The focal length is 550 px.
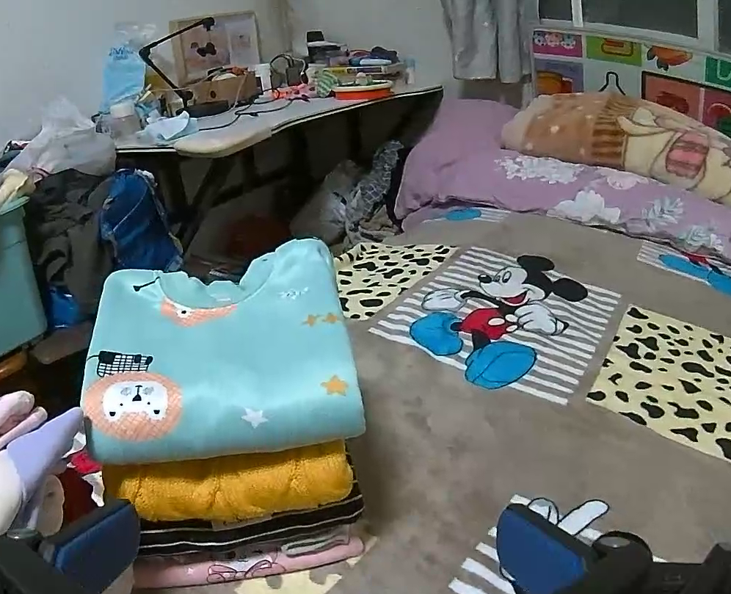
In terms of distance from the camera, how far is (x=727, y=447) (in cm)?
52.8

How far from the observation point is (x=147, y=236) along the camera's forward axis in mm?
1172

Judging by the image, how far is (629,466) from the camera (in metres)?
0.520

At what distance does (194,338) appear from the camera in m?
0.398

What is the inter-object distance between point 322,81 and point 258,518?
1523 mm

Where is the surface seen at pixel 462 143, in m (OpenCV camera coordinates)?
(0.259, -0.410, 1.401)

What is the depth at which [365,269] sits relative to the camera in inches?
38.38

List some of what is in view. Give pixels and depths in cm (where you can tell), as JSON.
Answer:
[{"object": "brown Mickey Mouse patchwork bedspread", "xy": [473, 469], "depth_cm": 53.7}, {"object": "mustard-yellow cable-knit sweater", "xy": [230, 487]}]

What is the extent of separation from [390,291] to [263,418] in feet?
1.821

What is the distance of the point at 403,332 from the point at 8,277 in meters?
0.751

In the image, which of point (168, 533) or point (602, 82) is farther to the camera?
point (602, 82)

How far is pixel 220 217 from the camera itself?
6.283 ft

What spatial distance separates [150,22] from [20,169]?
76.6cm

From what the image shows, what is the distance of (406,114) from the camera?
72.38 inches

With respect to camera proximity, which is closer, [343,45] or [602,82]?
[602,82]

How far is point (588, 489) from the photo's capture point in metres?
0.498

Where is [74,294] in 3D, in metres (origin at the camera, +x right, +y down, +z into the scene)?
(-0.584, -0.021, 0.996)

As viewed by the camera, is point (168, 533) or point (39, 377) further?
point (39, 377)
